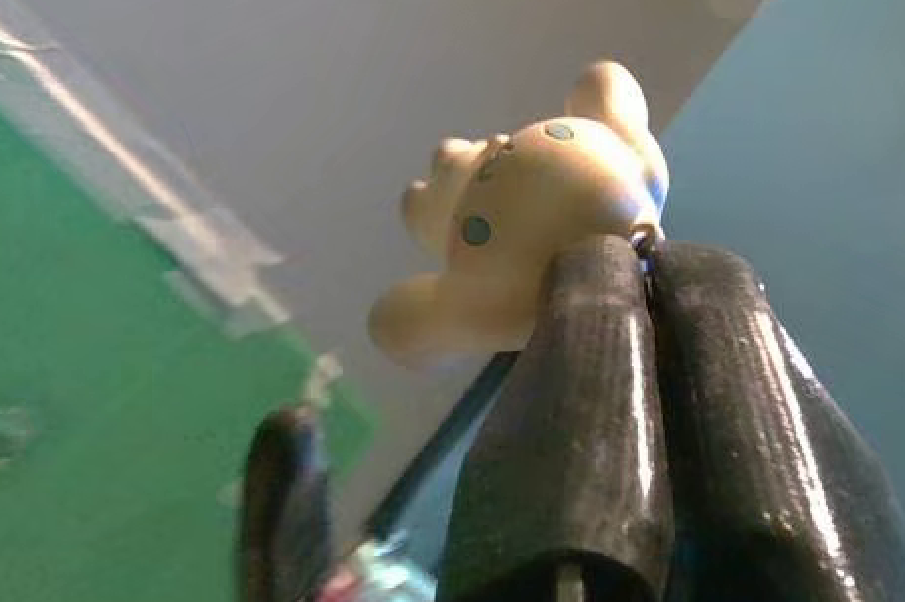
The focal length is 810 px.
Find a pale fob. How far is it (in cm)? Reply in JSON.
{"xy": [505, 202], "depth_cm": 11.9}
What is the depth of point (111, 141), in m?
0.480
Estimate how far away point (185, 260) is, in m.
0.524
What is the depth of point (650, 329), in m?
0.080
